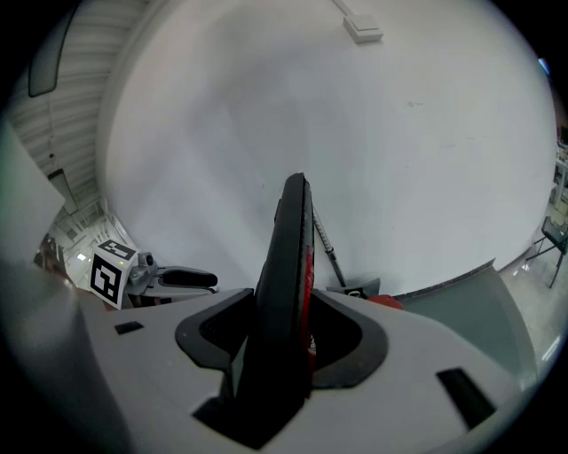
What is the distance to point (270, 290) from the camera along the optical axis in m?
0.082

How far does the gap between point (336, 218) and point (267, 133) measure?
0.410 meters

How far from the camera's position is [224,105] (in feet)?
1.201

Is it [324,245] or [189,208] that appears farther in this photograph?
[189,208]

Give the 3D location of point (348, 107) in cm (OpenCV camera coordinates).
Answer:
(19.2, -35.4, 30.4)

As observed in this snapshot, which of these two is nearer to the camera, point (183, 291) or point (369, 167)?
point (183, 291)

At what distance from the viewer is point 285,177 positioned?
1.570 ft

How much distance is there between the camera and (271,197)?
0.535 m

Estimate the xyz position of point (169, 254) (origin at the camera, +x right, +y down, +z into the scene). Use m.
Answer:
(-1.258, 0.329, 1.174)

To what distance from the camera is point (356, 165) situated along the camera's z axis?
0.395 metres

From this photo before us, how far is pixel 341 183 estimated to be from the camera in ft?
1.454

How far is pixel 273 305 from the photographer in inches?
3.02

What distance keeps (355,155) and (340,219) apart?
0.813 feet

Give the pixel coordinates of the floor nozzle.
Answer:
[359, 290]

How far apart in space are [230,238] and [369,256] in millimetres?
749

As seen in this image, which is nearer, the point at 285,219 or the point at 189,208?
the point at 285,219

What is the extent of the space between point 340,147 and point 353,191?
0.523 ft

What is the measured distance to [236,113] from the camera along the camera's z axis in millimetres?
377
